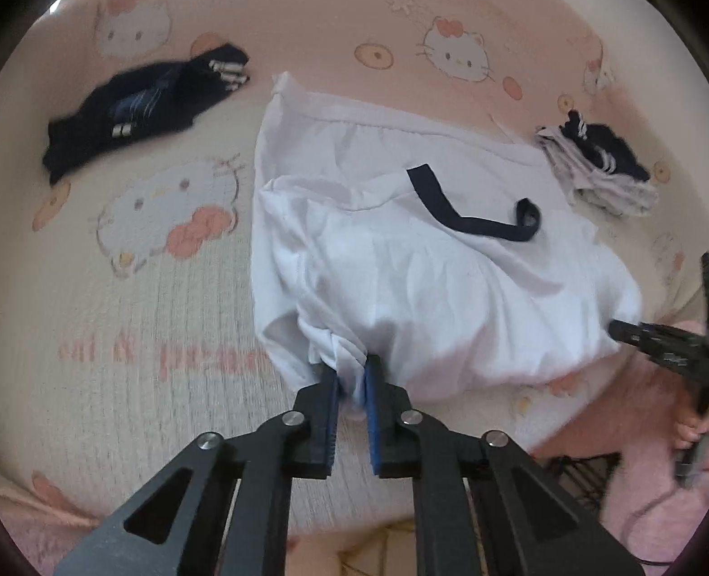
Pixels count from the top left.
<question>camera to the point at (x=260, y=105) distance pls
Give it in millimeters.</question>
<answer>roughly 247 millimeters</answer>
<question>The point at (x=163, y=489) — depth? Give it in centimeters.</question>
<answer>roughly 4 centimeters</answer>
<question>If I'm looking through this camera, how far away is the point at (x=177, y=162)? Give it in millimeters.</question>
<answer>roughly 188 millimeters</answer>
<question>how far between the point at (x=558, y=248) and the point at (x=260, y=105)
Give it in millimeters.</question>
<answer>roughly 341 millimeters</answer>
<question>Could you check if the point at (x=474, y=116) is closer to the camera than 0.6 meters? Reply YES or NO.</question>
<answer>YES</answer>
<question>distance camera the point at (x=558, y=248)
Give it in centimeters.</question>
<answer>roughly 21 centimeters</answer>
